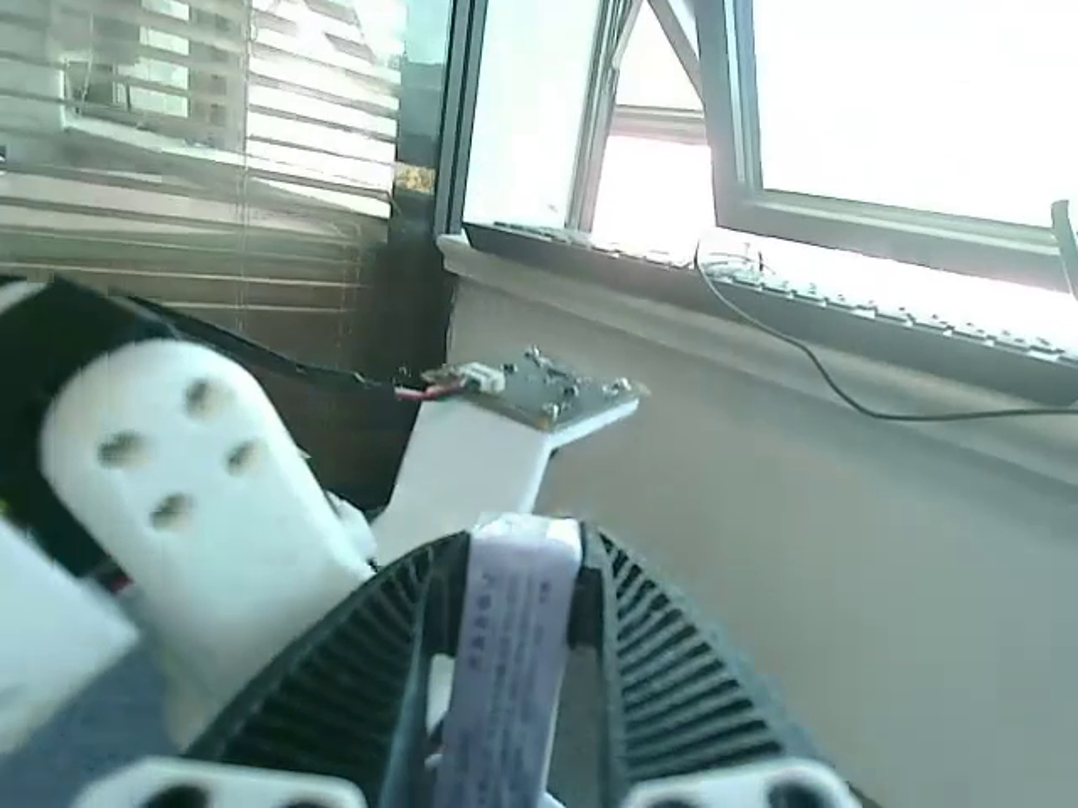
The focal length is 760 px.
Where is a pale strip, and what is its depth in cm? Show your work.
Pixel: (506, 675)
Opposite edges: (455, 657), (564, 674)
Apparent size = √((564 - 455)² + (674 - 657)²) = 110 px
Physical size ≈ 1.6 cm
Distance = focal length × physical size / apparent size = 760 × 1.6 / 110 = 11.1 cm
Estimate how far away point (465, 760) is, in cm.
11.5
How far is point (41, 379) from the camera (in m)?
0.091
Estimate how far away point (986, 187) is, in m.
0.740
